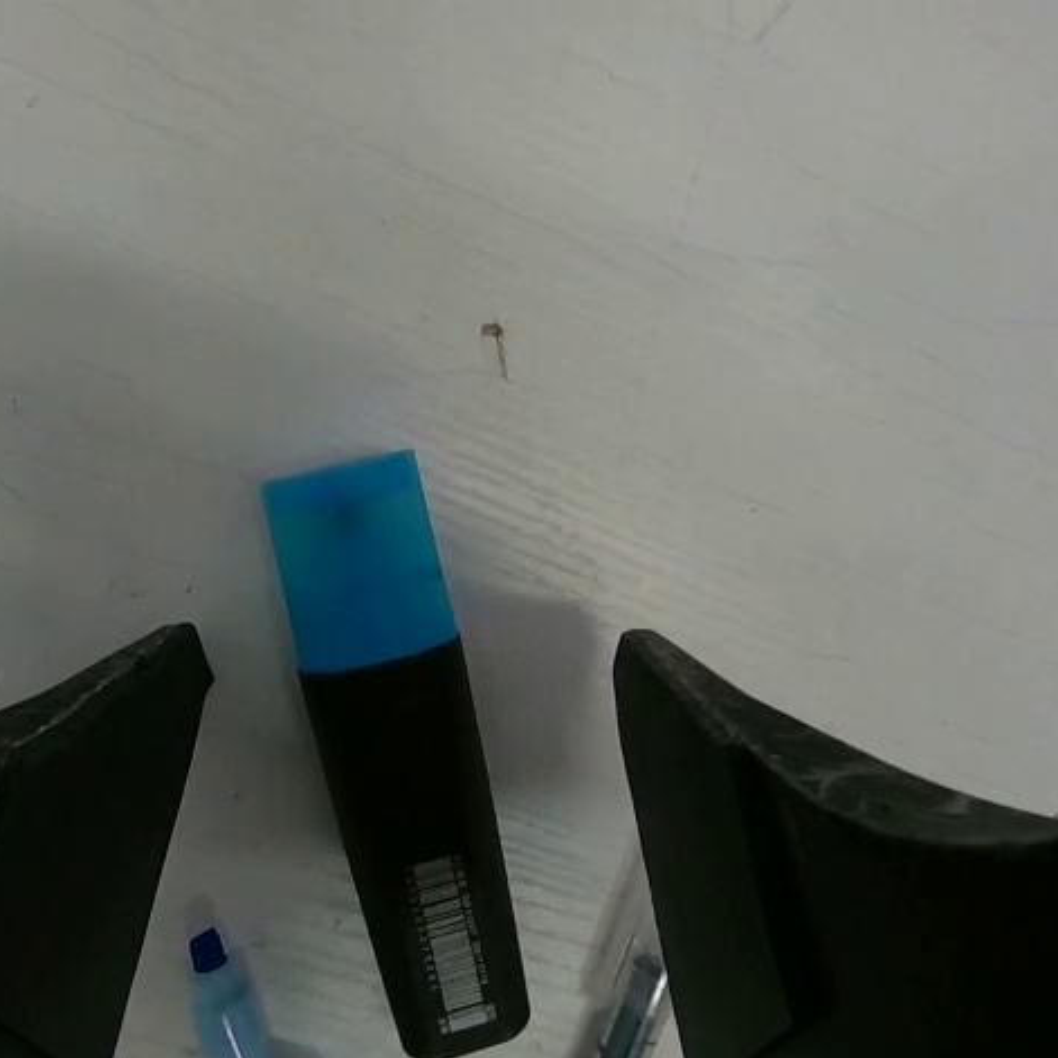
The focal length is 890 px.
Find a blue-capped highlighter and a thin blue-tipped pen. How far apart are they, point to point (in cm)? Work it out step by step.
Blue-capped highlighter: at (394, 787), depth: about 14.4 cm
Thin blue-tipped pen: at (212, 989), depth: about 14.8 cm
Difference in the image plane: about 4.7 cm
Depth difference = 14.8 - 14.4 = 0.4 cm
Distance = sqrt(difference in the image plane^2 + depth difference^2) = sqrt(4.7^2 + 0.4^2) = 4.7 cm
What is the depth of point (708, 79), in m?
0.158
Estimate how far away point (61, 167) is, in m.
0.143
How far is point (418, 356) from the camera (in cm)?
15.3
